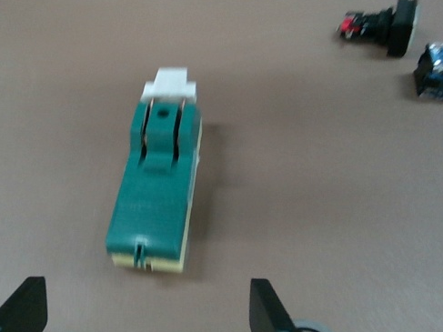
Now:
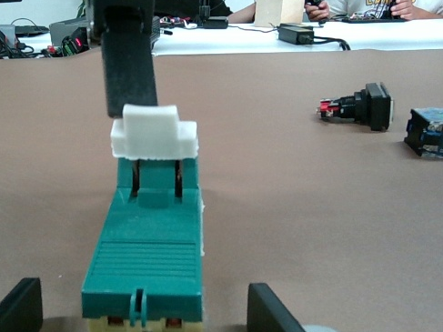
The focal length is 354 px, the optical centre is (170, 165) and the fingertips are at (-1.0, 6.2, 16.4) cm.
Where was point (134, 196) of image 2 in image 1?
[142, 162]
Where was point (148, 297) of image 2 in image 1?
[145, 250]
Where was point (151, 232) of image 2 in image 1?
[151, 199]
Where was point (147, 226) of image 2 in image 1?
[149, 193]
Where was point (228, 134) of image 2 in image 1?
[244, 57]
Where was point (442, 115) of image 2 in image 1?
out of view
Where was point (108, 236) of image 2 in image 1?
[122, 200]
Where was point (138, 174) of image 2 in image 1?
[146, 141]
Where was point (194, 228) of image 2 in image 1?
[182, 196]
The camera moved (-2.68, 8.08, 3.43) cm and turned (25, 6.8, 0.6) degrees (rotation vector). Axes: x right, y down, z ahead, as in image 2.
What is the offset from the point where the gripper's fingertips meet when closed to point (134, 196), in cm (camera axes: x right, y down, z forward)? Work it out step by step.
Match in image 1: (142, 162)
Lens distortion: small
Without the rotation = (142, 162) rotated by (-25, -6.8, -0.6) degrees = (94, 329)
Parallax in y = 329 - 196 = 133 px
Pixels from centre = 329 - 165 = 164 px
Depth = (focal length × move down - pixels from centre × move ahead) / parallax = (354 × 8.08 - 164 × 3.43) / 133 = (2860.32 - 562.52) / 133 = 2297.8 / 133 = 17.3 cm
Right of the camera = (x - centre x) × depth / focal length = (134 - 170) × 17.3 / 354 = -1.8 cm
Down from the camera = (y - centre y) × depth / focal length = (196 - 165) × 17.3 / 354 = 1.5 cm
From the fingertips = (right, down, depth) - fingertips = (-1.8, 1.5, 17.3) - (-1.0, 6.2, 16.4) = (-0.8, -4.7, 0.9) cm
Is that point where the fingertips would close? no
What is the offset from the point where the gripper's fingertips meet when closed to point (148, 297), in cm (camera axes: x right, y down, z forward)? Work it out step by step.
Match in image 1: (145, 250)
Lens distortion: small
Without the rotation = (145, 250) rotated by (-25, -6.8, -0.6) degrees = (92, 451)
Parallax in y = 451 - 297 = 154 px
Pixels from centre = 451 - 165 = 286 px
Depth = (focal length × move down - pixels from centre × move ahead) / parallax = (354 × 8.08 - 286 × 3.43) / 154 = (2860.32 - 980.98) / 154 = 1879.34 / 154 = 12.2 cm
Right of the camera = (x - centre x) × depth / focal length = (148 - 170) × 12.2 / 354 = -0.8 cm
Down from the camera = (y - centre y) × depth / focal length = (297 - 165) × 12.2 / 354 = 4.5 cm
From the fingertips = (right, down, depth) - fingertips = (-0.8, 4.5, 12.2) - (-1.0, 6.2, 16.4) = (0.2, -1.7, -4.2) cm
Is that point where the fingertips would close? no
